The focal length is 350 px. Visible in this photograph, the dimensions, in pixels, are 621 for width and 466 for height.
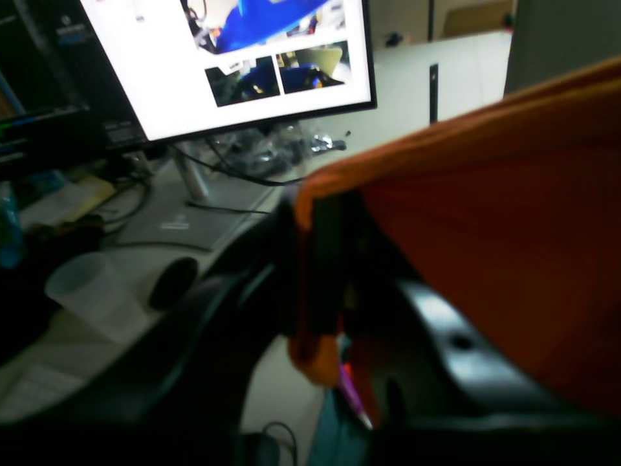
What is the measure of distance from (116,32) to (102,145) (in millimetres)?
199

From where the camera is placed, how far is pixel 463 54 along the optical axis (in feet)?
3.810

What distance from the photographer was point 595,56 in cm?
49.4

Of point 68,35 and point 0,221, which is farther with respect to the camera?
point 0,221

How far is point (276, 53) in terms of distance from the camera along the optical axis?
21.17 inches

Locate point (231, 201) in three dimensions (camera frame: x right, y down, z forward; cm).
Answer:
(-17.7, -7.0, 79.4)

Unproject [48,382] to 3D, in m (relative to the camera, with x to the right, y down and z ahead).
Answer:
(-0.392, 0.224, 0.529)

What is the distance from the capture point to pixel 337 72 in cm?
53.9

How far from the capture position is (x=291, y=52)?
534mm

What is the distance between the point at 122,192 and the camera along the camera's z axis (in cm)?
95.9

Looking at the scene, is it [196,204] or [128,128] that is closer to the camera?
[128,128]

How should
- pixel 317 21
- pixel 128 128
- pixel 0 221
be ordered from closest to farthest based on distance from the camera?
pixel 317 21, pixel 128 128, pixel 0 221

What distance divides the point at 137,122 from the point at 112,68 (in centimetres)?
8.7

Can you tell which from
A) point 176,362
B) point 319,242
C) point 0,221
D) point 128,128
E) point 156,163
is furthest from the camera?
point 156,163

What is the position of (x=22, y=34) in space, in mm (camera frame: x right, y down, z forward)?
(-451, -311, 557)

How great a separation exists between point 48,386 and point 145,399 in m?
0.631

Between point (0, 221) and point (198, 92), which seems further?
point (0, 221)

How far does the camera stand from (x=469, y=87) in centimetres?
95.5

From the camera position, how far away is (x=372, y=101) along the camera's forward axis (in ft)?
1.817

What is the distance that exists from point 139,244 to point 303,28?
53.2cm

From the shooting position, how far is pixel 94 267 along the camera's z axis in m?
0.542

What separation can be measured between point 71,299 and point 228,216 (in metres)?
0.327

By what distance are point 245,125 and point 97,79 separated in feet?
0.828
